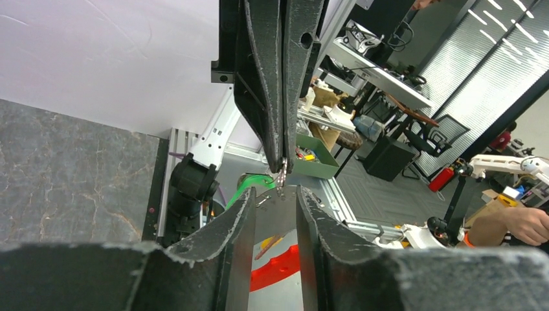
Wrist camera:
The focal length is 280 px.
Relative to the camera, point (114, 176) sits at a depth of 24in.
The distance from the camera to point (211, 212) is 25in.
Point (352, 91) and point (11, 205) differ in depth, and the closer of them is point (11, 205).
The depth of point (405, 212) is 113in.
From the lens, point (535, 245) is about 26in away.
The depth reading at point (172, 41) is 27in.
